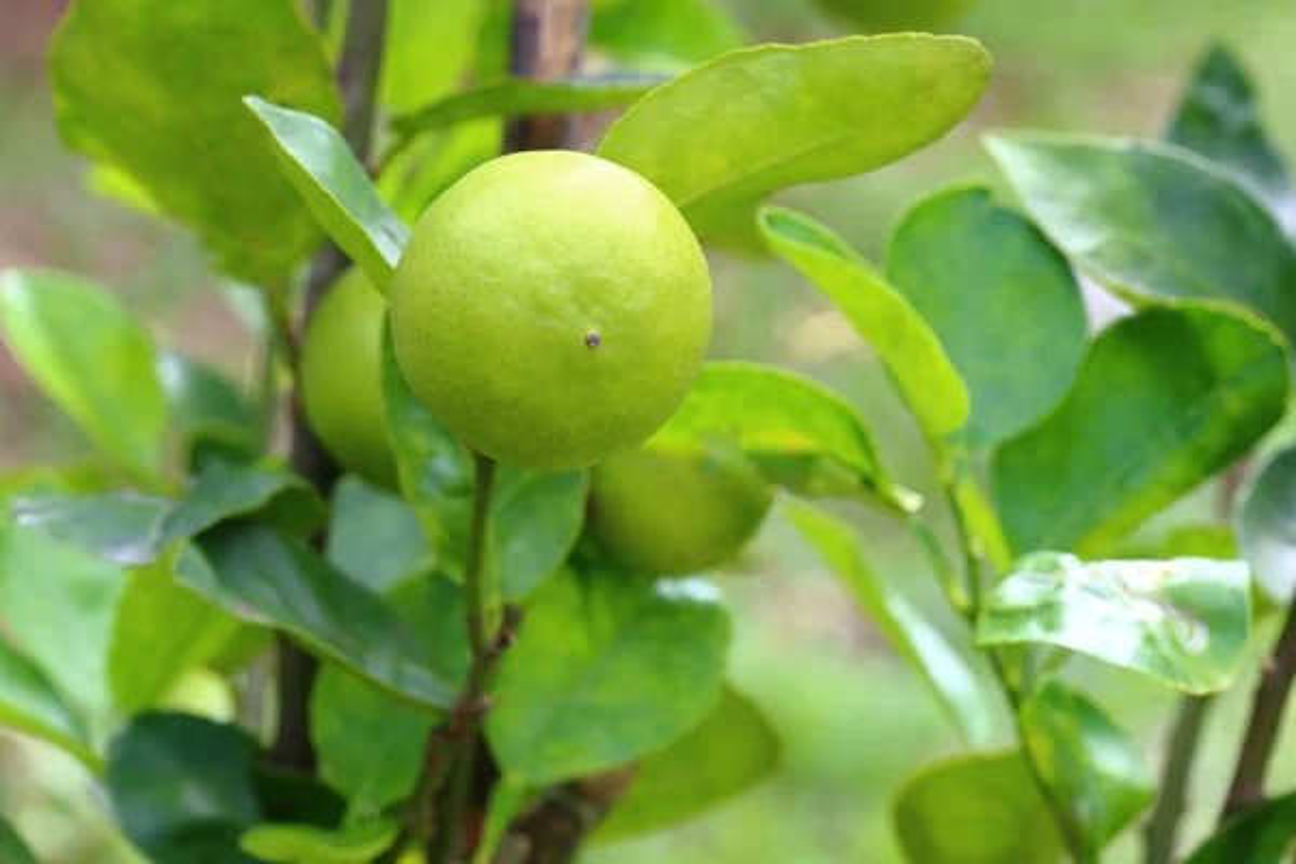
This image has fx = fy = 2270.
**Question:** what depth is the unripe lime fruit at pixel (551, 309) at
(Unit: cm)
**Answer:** Roughly 31.5 cm.

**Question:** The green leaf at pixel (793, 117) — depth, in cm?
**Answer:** The camera is 34.7 cm from the green leaf at pixel (793, 117).

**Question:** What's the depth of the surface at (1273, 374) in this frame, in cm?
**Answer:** The surface at (1273, 374) sits about 43.2 cm away.

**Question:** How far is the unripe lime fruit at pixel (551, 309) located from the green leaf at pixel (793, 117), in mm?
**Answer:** Looks like 57 mm.

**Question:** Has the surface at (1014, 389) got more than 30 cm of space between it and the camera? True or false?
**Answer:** true

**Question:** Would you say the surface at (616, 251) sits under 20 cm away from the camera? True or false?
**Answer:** false

